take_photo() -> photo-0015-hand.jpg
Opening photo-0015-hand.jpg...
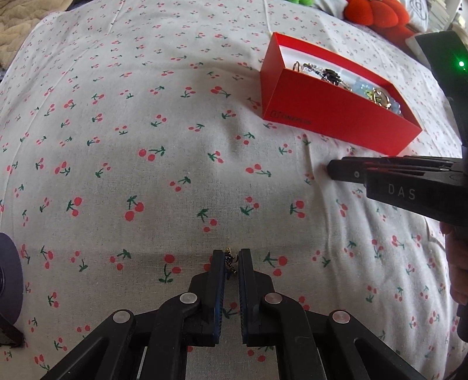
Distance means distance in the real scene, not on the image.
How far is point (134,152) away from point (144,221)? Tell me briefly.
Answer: Straight-line distance, point (134,152) to point (144,221): 5.6 cm.
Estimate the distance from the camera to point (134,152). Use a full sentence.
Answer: The estimated depth of point (134,152) from the camera is 14.6 cm.
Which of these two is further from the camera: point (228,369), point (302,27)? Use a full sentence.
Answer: Comparing point (302,27) and point (228,369), the more distant object is point (302,27).
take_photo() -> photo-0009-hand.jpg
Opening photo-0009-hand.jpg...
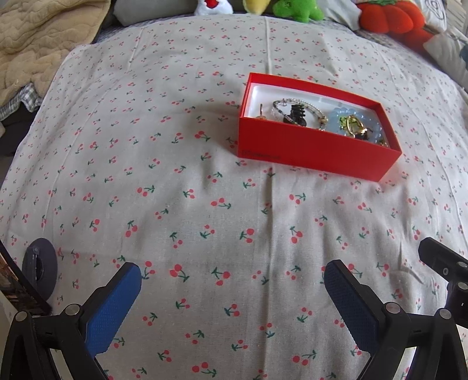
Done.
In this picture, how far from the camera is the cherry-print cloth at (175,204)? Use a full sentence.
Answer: The distance between the lens and the cherry-print cloth at (175,204) is 20.3 cm.
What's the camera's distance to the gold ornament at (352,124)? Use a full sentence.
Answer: The gold ornament at (352,124) lies at roughly 21.1 cm from the camera.
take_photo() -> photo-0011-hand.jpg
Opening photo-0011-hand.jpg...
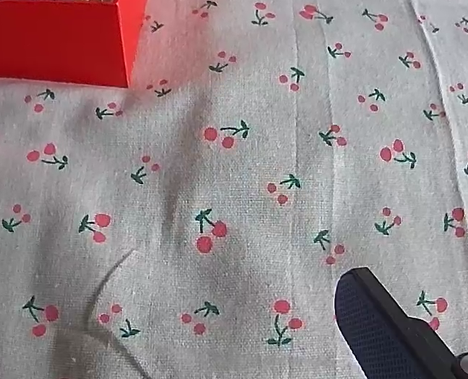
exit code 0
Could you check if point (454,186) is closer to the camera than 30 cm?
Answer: Yep.
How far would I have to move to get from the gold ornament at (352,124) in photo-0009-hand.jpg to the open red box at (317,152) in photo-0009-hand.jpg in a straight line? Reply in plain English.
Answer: Straight-line distance, the gold ornament at (352,124) in photo-0009-hand.jpg to the open red box at (317,152) in photo-0009-hand.jpg: 6.5 cm.
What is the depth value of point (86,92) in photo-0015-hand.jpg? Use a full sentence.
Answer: In camera coordinates, point (86,92) in photo-0015-hand.jpg has a depth of 17.1 cm.
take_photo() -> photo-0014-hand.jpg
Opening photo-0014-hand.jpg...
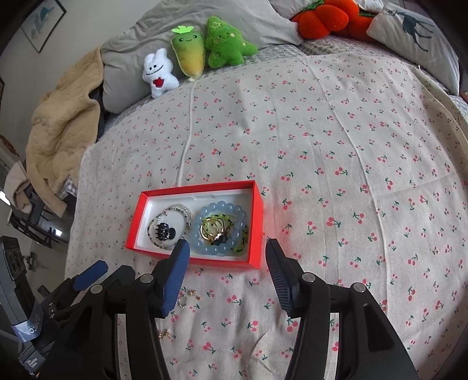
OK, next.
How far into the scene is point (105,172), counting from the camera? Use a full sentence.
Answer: The image puts point (105,172) at a depth of 50.5 cm.
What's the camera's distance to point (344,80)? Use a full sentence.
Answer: From the viewpoint of this photo, point (344,80) is 26.4 cm away.
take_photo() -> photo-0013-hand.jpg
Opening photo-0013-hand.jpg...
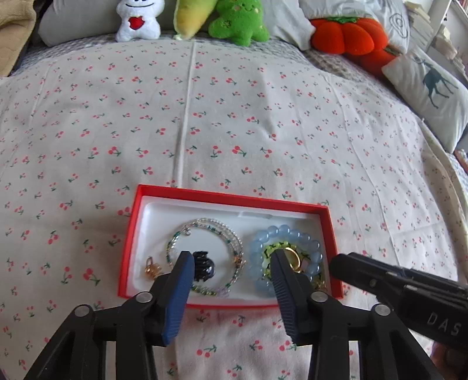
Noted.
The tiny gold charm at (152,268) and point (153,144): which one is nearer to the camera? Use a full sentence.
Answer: Looking at the tiny gold charm at (152,268) and point (153,144), the camera sits closer to the tiny gold charm at (152,268).
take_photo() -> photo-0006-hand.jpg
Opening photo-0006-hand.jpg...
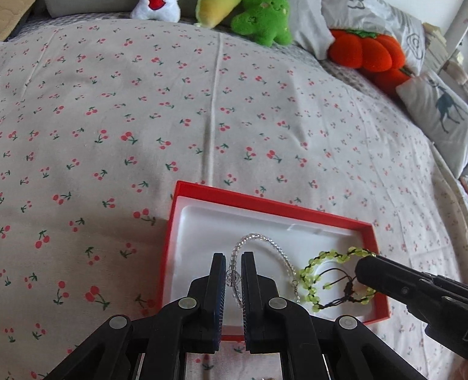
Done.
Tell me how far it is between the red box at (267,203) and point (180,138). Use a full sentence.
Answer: The 3D distance between the red box at (267,203) and point (180,138) comes to 12.5 cm.
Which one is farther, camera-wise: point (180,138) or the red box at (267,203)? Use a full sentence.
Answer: As for point (180,138) and the red box at (267,203), the farther away is point (180,138).
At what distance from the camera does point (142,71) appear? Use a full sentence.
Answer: The distance from the camera to point (142,71) is 26.0 cm.
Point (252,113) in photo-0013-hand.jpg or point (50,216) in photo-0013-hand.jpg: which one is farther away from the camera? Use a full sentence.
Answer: Out of point (252,113) in photo-0013-hand.jpg and point (50,216) in photo-0013-hand.jpg, the one further from the camera is point (252,113) in photo-0013-hand.jpg.
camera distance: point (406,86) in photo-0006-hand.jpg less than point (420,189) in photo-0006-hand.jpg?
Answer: Nope.
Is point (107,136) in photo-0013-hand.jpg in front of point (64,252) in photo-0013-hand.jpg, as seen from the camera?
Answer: Nope.
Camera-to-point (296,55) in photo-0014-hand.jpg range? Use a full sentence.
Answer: The scene depth at point (296,55) in photo-0014-hand.jpg is 41.3 cm.
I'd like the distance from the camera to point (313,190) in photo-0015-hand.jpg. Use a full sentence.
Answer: Seen from the camera, point (313,190) in photo-0015-hand.jpg lies at a depth of 15.9 cm.
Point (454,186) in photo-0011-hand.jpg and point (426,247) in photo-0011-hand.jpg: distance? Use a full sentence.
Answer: Point (454,186) in photo-0011-hand.jpg and point (426,247) in photo-0011-hand.jpg are 3.5 cm apart.
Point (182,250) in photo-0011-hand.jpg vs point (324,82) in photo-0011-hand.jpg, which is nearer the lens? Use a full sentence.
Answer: Between point (182,250) in photo-0011-hand.jpg and point (324,82) in photo-0011-hand.jpg, the lens is nearest to point (182,250) in photo-0011-hand.jpg.
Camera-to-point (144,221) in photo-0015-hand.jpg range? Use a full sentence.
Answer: Point (144,221) in photo-0015-hand.jpg has a depth from the camera of 12.6 cm.
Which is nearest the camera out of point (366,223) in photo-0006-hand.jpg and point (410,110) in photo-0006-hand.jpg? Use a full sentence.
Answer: Depth-wise, of point (366,223) in photo-0006-hand.jpg and point (410,110) in photo-0006-hand.jpg, the nearer is point (366,223) in photo-0006-hand.jpg.
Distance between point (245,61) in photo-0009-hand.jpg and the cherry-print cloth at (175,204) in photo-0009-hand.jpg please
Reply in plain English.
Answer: Straight-line distance, point (245,61) in photo-0009-hand.jpg to the cherry-print cloth at (175,204) in photo-0009-hand.jpg: 30.3 cm.
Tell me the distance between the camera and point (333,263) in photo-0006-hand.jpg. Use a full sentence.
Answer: Seen from the camera, point (333,263) in photo-0006-hand.jpg lies at a depth of 16.6 cm.
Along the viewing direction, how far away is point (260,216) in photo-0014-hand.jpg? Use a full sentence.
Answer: The camera is separated from point (260,216) in photo-0014-hand.jpg by 22.2 cm.
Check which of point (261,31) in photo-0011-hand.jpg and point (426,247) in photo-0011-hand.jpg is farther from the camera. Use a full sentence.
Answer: Of point (261,31) in photo-0011-hand.jpg and point (426,247) in photo-0011-hand.jpg, the one sitting further away is point (261,31) in photo-0011-hand.jpg.
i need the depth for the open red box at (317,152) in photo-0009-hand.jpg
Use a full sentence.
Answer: In camera coordinates, the open red box at (317,152) in photo-0009-hand.jpg has a depth of 20.6 cm.
